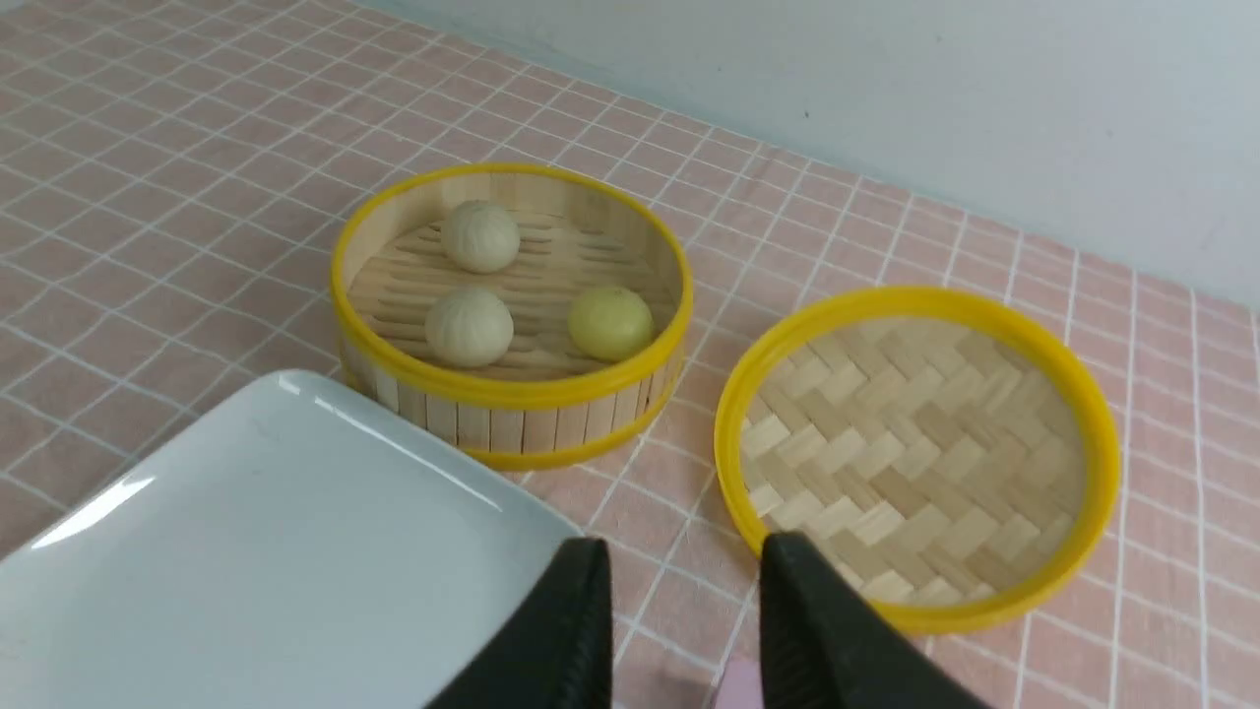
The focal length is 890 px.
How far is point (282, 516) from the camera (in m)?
0.493
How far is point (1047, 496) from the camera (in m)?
0.496
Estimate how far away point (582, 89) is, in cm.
90.2
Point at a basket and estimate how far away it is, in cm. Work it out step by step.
Position in the image: (535, 412)
Edge pixels: (338, 317), (689, 317)
Span in the image = 689 - 338 = 351 px
Real span ≈ 21.2 cm
Depth = focal length × real span / span in the image = 890 × 21.2 / 351 = 53.8 cm
